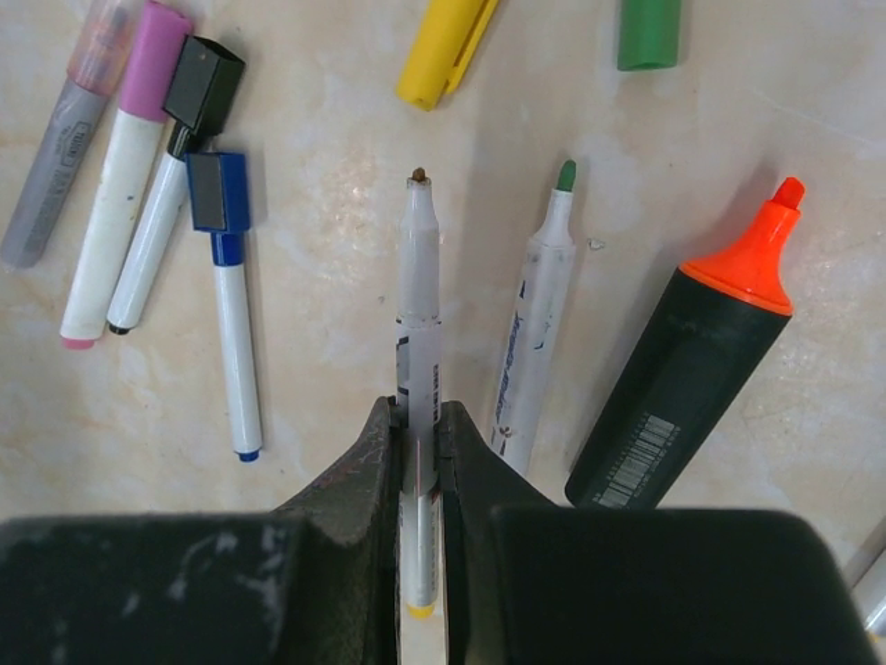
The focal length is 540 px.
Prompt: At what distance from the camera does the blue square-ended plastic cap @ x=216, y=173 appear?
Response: 15.3 cm.

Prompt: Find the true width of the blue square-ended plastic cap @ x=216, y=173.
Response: 1.6 cm.

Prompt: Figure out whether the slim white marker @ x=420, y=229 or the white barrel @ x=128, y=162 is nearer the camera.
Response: The slim white marker.

